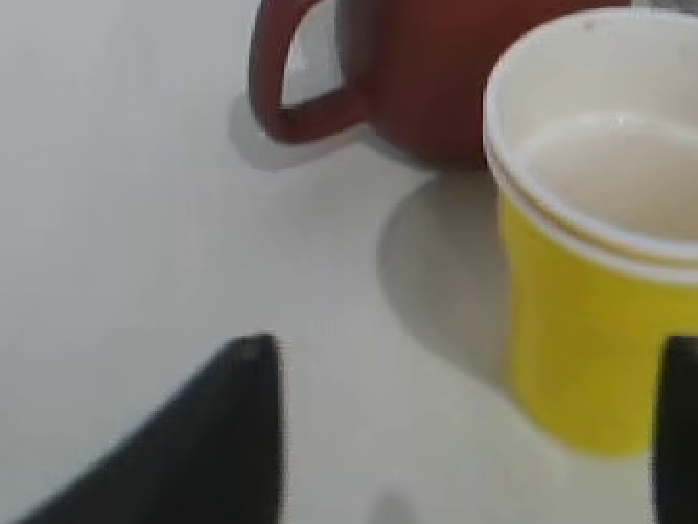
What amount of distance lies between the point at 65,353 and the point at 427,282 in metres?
0.09

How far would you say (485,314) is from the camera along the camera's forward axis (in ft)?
0.89

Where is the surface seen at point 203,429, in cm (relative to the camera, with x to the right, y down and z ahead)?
(-1.3, 1.5, 9.6)

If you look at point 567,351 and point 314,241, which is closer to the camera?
point 567,351

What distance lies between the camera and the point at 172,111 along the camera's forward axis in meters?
0.33

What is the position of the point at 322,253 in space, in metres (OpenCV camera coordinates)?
(-0.007, -0.002, 0.285)

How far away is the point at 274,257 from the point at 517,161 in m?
0.10

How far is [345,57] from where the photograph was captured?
0.30 metres

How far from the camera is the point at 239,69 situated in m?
0.34

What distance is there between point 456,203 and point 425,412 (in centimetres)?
7.1

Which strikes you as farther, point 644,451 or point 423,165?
point 423,165

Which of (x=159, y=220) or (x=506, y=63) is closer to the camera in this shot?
(x=506, y=63)

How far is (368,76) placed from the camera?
294 millimetres

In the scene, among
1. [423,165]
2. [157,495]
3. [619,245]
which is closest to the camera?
[157,495]

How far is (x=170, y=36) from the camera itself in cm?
35.2

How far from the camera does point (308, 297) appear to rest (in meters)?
0.28

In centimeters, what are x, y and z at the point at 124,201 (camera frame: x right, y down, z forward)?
(-6.3, -1.8, 30.0)

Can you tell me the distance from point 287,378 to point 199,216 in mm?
62

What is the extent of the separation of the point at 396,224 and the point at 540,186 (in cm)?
10.3

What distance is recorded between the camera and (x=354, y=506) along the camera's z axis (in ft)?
0.77

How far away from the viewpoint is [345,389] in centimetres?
25.6

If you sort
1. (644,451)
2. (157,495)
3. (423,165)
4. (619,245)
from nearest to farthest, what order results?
(157,495) < (619,245) < (644,451) < (423,165)

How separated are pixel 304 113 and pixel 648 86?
106mm
